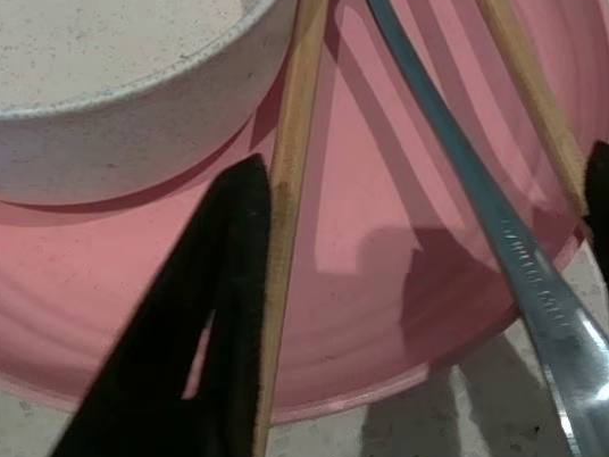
Q: Say how far the spot at pixel (119, 8) is from the pink plate located at (101, 282). Roughly is fine.
A: 7 cm or so.
Q: If I'm looking through this camera, how far away is the pink plate located at (101, 282)? Roughly is fine.
A: Its depth is about 18 cm.
Q: If you measured from the camera, would the spot at pixel (119, 8) or the spot at pixel (443, 410) be closer?
A: The spot at pixel (443, 410) is nearer.
Q: What distance is the spot at pixel (465, 8) from the camera at? Roughly is fine.
A: About 21 cm from the camera.
Q: Taking the spot at pixel (365, 370) as the reference, how far behind it is the spot at pixel (427, 200) in depth? Roughly is fine.
A: It's 3 cm deeper.
